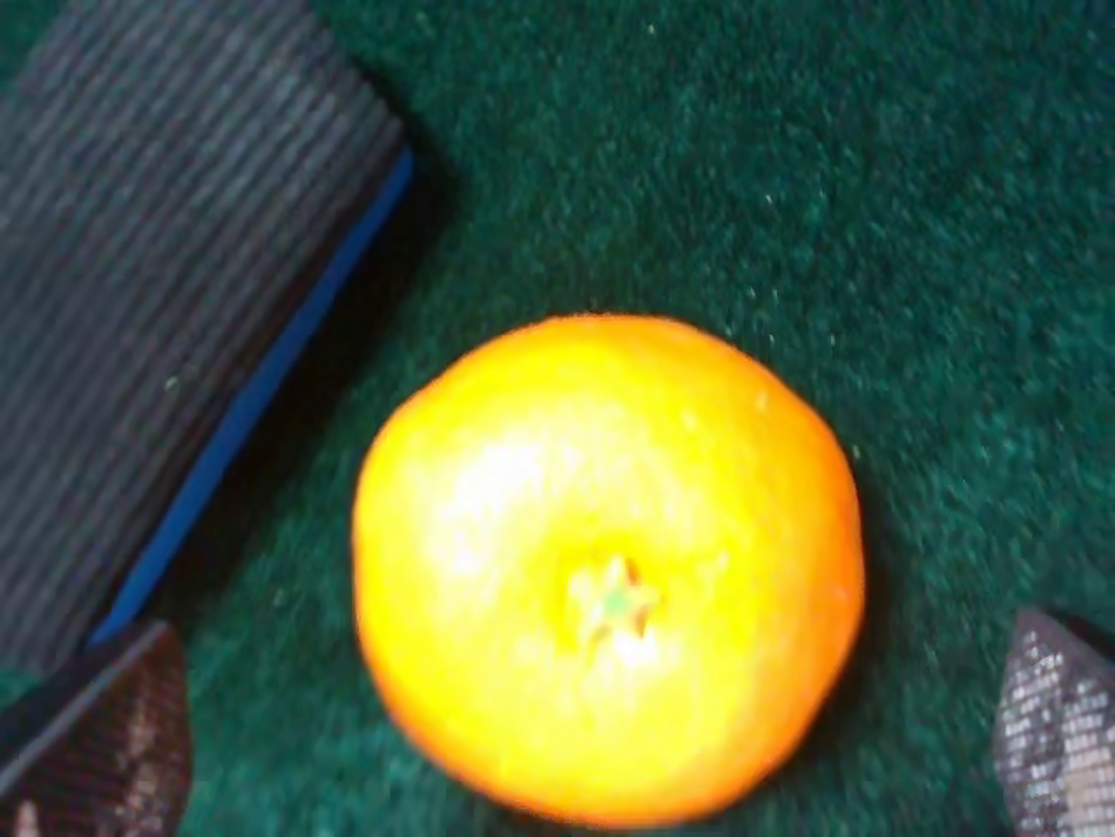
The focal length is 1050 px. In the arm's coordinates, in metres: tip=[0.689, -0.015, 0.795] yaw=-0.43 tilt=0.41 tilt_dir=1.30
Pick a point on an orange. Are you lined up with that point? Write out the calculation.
Orange: at (608, 565)
Spot straight below the gripper: (596, 671)
Gap right in the image: about 0.001 m
Gap up in the image: about 0.012 m
Image right, in the arm's axes = (cos(yaw), sin(yaw)) = (cos(-0.43), sin(-0.43)) = (0.909, -0.417)
Image up, in the arm's axes = (-sin(yaw), cos(yaw)) = (0.417, 0.909)
Move = gap right * image right + gap up * image up = 0.001 * (0.909, -0.417) + 0.012 * (0.417, 0.909) = (0.006, 0.010) m
Target = tip + move = (0.689, -0.015) + (0.006, 0.010) = (0.695, -0.005) m
Distance to move = sqrt(0.006^2 + 0.010^2) = 0.012 m
Lined up (within 0.02 m)? 0.012 < 0.02, so yes
